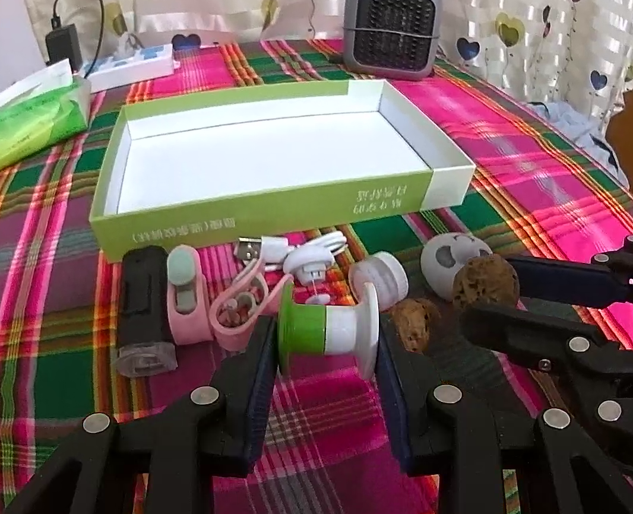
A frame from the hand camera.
<question>Which of the two, the green tissue pack at x=30, y=123 or the black charger at x=64, y=43, is further from the camera?</question>
<answer>black charger</answer>
<question>Which of the two, the grey face-egg at x=452, y=256 or the grey mini heater at x=392, y=25, is further from the camera?</question>
<answer>grey mini heater</answer>
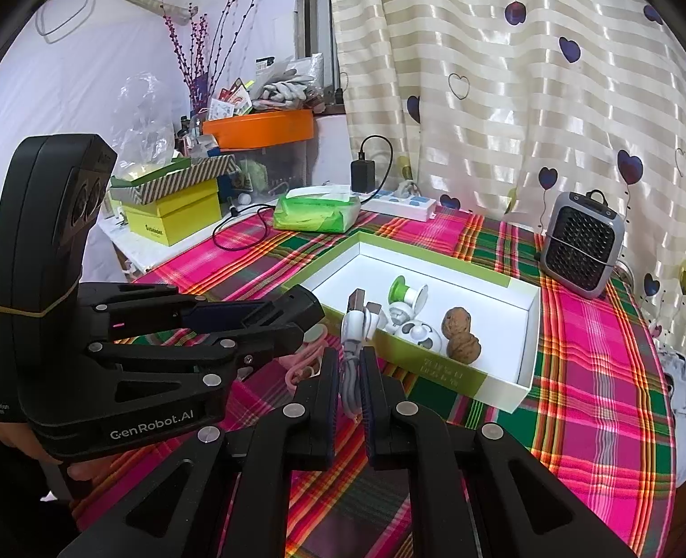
<question>Which of the two, point x=402, y=124 or the green-and-white spool at x=406, y=292, is further from the camera?</question>
<answer>point x=402, y=124</answer>
<question>Which of the two, point x=151, y=197 or point x=390, y=511, is further from the camera?</question>
<answer>point x=151, y=197</answer>
